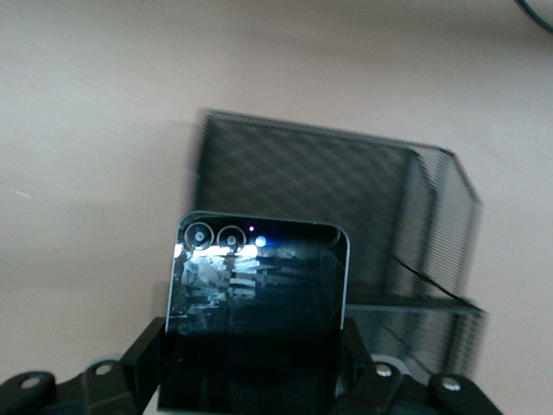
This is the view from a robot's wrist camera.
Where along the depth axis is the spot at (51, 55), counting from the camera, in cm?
32 centimeters
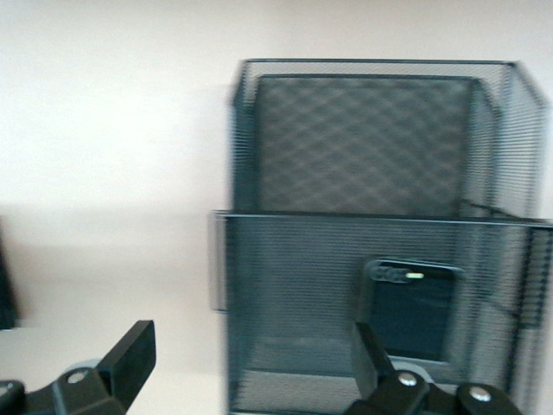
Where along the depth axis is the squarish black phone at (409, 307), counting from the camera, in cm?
27 centimeters
